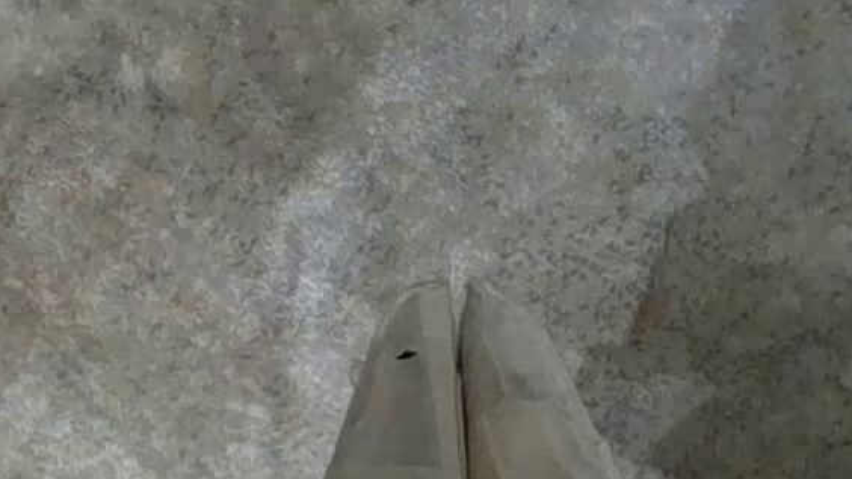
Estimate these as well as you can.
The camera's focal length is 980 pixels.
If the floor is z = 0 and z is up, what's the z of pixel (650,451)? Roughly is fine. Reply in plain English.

Its height is 0 mm.

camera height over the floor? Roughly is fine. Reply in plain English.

The camera is at 441 mm.

